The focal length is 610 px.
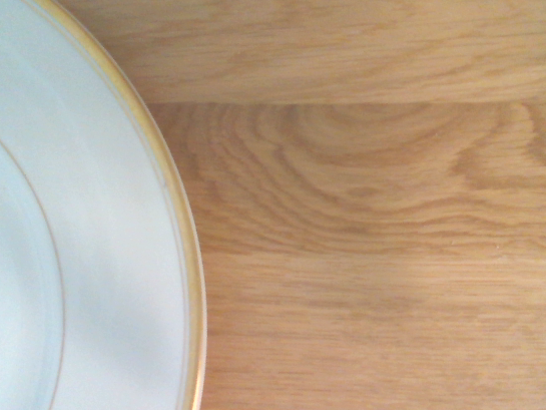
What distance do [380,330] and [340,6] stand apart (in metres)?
0.10

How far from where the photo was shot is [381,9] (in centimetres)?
19.1

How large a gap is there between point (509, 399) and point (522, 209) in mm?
58

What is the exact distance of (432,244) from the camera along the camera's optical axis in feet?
0.62

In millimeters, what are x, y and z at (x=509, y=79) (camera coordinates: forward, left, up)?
(190, -73, 39)

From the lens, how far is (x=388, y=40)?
19.1cm

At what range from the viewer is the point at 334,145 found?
19.0 centimetres

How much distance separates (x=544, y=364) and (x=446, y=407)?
32 millimetres

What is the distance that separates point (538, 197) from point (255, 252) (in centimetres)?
8.8

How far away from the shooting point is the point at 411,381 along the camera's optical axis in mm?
187

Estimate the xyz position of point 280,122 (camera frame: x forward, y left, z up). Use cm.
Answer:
(19.1, -0.2, 2.6)

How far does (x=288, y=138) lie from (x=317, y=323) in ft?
0.19

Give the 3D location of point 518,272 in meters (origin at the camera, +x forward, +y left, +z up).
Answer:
(0.187, -0.075, -0.020)

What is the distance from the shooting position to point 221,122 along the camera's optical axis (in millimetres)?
191

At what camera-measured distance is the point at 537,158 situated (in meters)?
0.19

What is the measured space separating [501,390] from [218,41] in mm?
138

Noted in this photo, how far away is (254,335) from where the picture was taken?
189 mm

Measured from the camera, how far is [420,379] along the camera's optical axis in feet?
0.61
